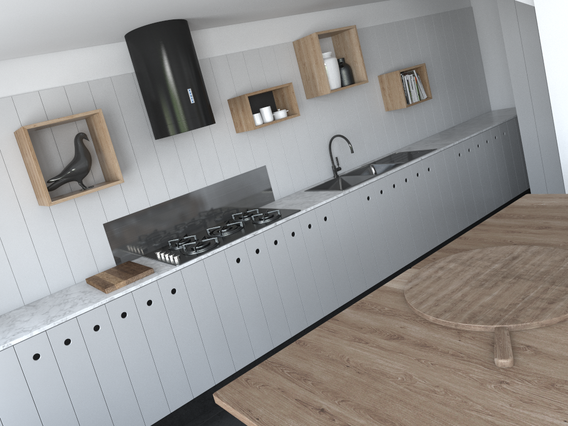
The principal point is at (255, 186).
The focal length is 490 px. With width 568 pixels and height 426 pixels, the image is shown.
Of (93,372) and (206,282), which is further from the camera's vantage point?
(206,282)

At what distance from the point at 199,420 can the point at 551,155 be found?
3791mm

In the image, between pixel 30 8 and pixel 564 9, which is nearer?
pixel 30 8

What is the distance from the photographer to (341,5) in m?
4.23

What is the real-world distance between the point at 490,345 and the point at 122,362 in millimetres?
1958

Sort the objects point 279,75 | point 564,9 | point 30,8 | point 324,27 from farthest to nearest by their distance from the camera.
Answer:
1. point 324,27
2. point 279,75
3. point 564,9
4. point 30,8

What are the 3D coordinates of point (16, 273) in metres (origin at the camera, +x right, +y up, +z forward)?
(-1.39, -0.51, 2.87)

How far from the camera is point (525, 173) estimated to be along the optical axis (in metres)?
4.99

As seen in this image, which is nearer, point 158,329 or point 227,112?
point 158,329

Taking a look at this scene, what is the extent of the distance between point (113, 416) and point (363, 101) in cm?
326

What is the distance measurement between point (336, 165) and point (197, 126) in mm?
1649

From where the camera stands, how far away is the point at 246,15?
3506 mm

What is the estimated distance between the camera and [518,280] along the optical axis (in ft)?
5.12

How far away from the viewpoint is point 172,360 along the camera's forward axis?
110 inches

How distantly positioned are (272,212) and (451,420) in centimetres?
243

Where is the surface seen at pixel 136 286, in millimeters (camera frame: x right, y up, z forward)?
(-652, -545, 2679)

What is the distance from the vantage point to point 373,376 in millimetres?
1301

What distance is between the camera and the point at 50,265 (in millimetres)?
2970

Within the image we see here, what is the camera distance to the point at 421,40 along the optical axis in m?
4.99

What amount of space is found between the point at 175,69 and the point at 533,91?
3.31m

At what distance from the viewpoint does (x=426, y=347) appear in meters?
1.37

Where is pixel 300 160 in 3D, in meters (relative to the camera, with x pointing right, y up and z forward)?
(0.38, 0.22, 4.08)

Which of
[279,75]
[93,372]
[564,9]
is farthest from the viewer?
[279,75]
